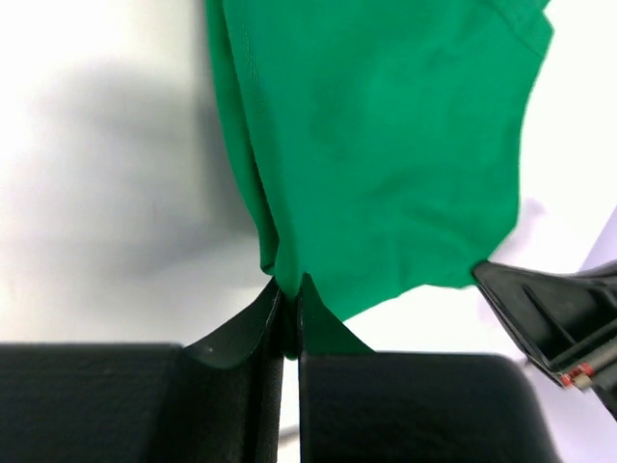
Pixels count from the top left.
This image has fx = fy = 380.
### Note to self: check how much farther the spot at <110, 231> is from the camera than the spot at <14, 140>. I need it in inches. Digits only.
1.2

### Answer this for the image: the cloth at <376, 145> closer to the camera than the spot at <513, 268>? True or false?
true

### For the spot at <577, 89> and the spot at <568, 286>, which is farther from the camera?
spot at <577, 89>

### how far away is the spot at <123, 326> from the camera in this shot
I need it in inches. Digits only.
7.2

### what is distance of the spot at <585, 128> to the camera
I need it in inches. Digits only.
15.6

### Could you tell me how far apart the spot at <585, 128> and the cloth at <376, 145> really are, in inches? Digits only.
12.6

